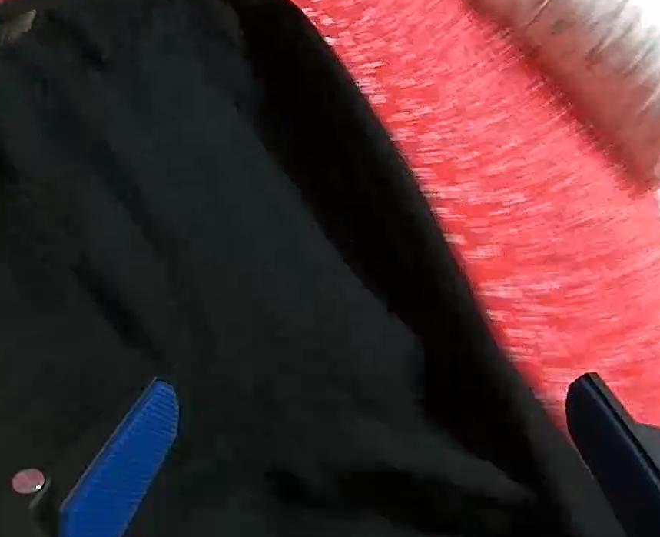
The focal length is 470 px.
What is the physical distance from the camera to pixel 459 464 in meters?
0.194

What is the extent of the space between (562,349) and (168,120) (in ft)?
1.196

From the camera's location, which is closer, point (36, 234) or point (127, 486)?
point (127, 486)

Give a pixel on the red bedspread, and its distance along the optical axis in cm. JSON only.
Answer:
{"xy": [529, 208], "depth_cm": 49.6}

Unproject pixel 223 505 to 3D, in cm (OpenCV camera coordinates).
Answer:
(-3.8, 8.2, 14.7)

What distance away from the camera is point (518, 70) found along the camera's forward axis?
2.641 feet

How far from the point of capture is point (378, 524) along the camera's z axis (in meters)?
0.187

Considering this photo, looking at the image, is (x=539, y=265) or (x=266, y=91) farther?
(x=539, y=265)

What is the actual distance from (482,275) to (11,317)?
0.324 meters

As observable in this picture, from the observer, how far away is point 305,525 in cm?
17.0

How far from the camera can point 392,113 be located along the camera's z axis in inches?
16.10

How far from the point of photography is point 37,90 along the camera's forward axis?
0.572 ft

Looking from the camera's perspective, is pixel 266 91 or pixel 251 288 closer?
pixel 251 288

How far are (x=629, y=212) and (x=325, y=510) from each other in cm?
91.5

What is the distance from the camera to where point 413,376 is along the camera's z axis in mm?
224

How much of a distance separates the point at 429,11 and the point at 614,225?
18.74 inches

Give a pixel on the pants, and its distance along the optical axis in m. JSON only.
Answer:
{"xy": [107, 247], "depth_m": 0.167}

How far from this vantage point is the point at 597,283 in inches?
20.35

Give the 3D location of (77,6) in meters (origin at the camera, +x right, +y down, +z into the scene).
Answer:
(-0.151, -0.149, 0.216)
